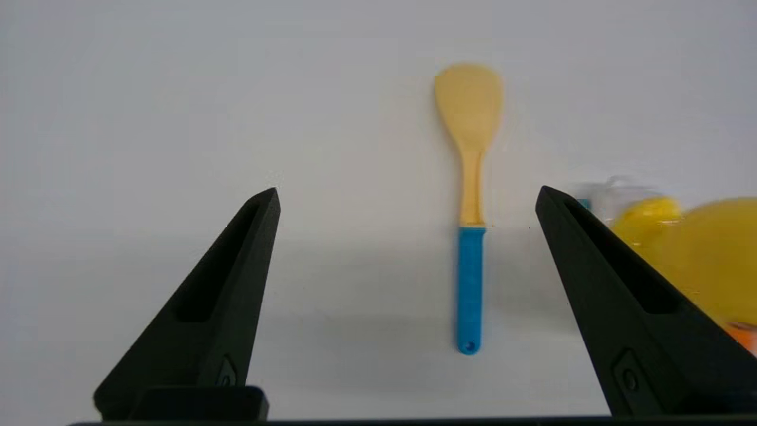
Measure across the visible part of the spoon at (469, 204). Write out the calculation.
Actual span ≈ 17.8 cm
Edge pixels: (469, 64), (469, 354)
Span in the image = 354 - 64 = 290 px
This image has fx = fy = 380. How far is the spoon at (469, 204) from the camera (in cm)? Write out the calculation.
Depth = focal length * actual span / span in the image = 380 * 17.8 / 290 = 23.3 cm
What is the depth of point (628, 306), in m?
0.079
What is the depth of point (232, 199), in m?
0.236
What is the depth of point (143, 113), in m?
0.238
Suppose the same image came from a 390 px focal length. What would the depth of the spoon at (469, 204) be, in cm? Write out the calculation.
Depth = focal length * actual span / span in the image = 390 * 17.8 / 290 = 23.9 cm
